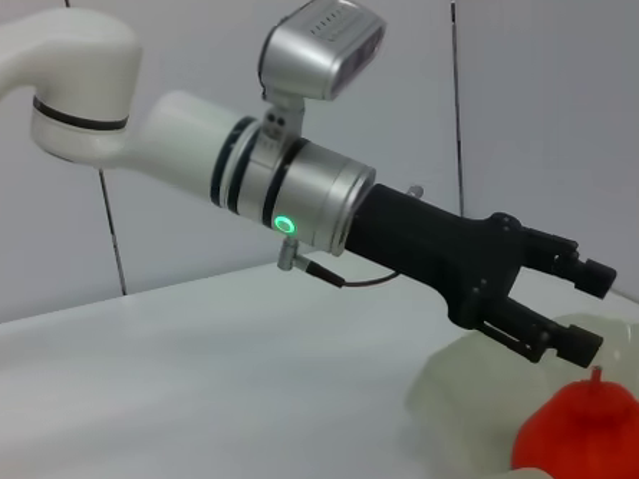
For this image, determine the depth of the spot at pixel (467, 142).
around 0.988 meters
For this image, determine the depth of the spot at pixel (49, 406).
around 0.687 meters
For this image, determine the depth of the orange located at (588, 451).
around 0.469 meters
For this image, determine the depth of the spot at pixel (249, 243).
around 0.951 meters
For this image, determine the depth of the spot at pixel (132, 243).
around 0.907 meters
For this image, determine the depth of the spot at pixel (425, 392).
around 0.546 meters
how far is it the orange located at (588, 451) to the spot at pixel (589, 233)
around 0.379 meters
